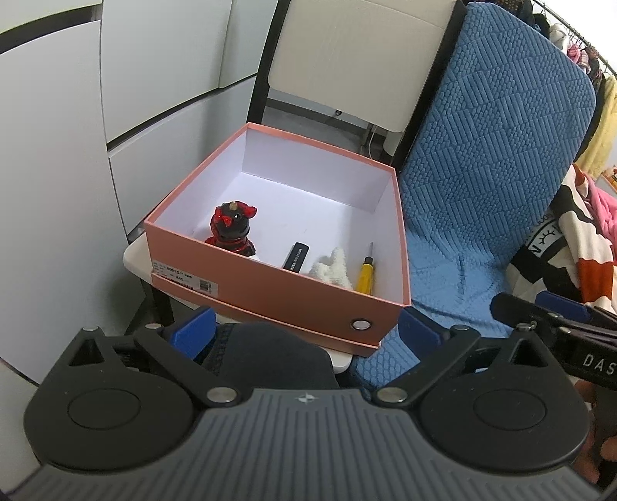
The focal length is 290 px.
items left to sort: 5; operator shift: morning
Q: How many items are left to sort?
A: 5 items
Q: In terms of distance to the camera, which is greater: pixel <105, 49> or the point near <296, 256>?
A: the point near <296, 256>
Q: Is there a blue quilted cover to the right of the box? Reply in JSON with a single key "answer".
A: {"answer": "yes"}
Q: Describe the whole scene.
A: An open pink box with a white inside sits on a light-coloured seat or stand, holding a dark red and black toy, a small black object, a fluffy white item and a yellow-handled tool. Pale cabinet panels stand on the left, while a blue quilted cover and hanging clothes are on the right. Black gripper parts fill the bottom of the view.
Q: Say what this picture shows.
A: A black robotic or hand-held gripper faces an open pink box with a few small items inside, in a room with pale cabinets and a blue quilted cover.
